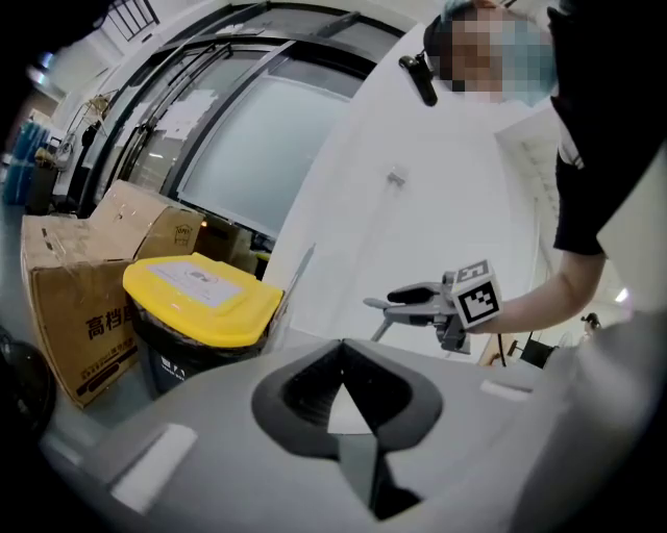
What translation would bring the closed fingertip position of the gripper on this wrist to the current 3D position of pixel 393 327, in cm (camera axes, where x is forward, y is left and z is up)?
(59.6, -26.8, -24.4)

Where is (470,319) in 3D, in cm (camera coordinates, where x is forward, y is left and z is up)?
(18.0, -19.3, -7.7)

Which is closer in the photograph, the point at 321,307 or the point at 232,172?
the point at 321,307

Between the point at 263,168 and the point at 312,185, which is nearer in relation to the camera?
the point at 312,185

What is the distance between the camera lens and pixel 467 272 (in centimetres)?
20.7

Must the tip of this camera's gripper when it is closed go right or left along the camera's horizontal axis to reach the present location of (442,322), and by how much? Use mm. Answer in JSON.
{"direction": "right", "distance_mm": 163}

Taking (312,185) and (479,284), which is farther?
(312,185)

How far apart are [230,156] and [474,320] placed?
1336mm

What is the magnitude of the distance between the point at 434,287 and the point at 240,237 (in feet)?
4.26

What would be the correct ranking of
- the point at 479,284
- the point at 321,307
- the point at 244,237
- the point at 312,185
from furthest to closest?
the point at 244,237, the point at 321,307, the point at 312,185, the point at 479,284

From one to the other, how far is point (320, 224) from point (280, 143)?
2.397ft

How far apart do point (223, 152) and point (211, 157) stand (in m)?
0.10

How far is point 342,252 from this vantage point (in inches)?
25.07

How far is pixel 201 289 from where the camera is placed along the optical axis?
0.895 ft

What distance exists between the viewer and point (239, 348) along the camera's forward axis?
0.26m

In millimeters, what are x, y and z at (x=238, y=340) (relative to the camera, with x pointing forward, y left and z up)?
(251, 184, -141)

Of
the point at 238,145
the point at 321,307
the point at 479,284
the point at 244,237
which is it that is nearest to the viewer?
the point at 479,284

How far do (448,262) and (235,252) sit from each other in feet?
4.73

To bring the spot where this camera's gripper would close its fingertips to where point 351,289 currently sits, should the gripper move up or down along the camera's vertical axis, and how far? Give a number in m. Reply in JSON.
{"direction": "down", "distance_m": 0.049}

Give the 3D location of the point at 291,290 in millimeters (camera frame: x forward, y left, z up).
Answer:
(457, 134, -75)

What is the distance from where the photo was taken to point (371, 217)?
0.65m

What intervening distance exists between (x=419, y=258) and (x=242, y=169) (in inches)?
45.35

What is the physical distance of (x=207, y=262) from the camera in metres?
0.44

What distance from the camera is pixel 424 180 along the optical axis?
0.68 metres

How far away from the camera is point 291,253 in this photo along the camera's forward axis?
583 mm

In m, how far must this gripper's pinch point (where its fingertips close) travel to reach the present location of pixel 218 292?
0.34

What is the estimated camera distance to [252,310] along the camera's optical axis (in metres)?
0.34
